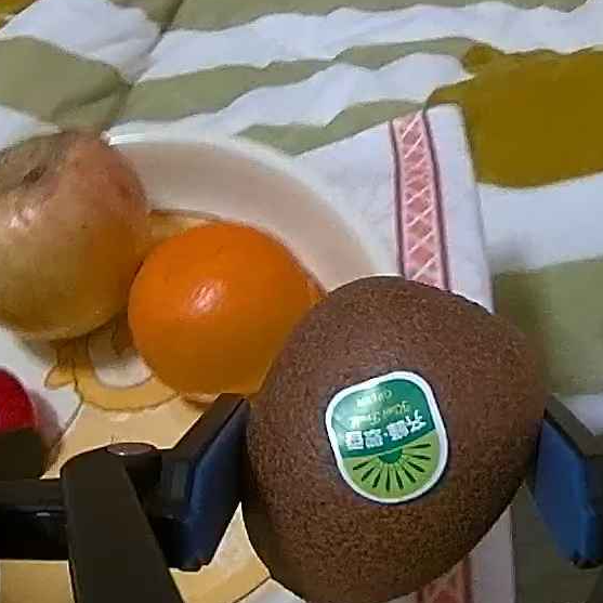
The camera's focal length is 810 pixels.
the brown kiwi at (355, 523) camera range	0.114 m
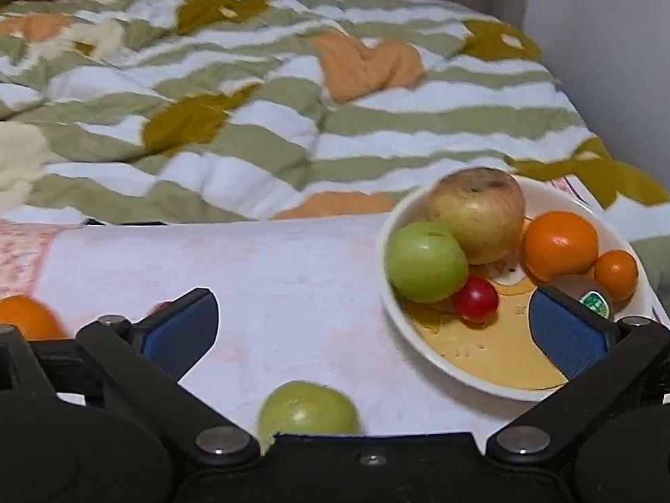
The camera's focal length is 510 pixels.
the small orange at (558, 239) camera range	0.347 m
